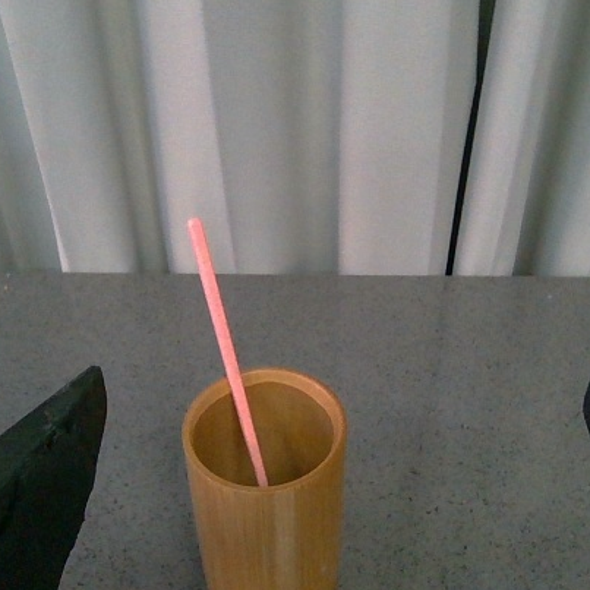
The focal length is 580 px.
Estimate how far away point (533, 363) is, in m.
0.521
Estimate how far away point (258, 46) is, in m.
0.534
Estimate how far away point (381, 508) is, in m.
0.392
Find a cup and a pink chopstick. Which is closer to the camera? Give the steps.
Cup: pixel (271, 539), depth ≈ 27.0 cm
Pink chopstick: pixel (195, 230), depth ≈ 30.3 cm
Compare the depths: 27.0 < 30.3
Answer: cup
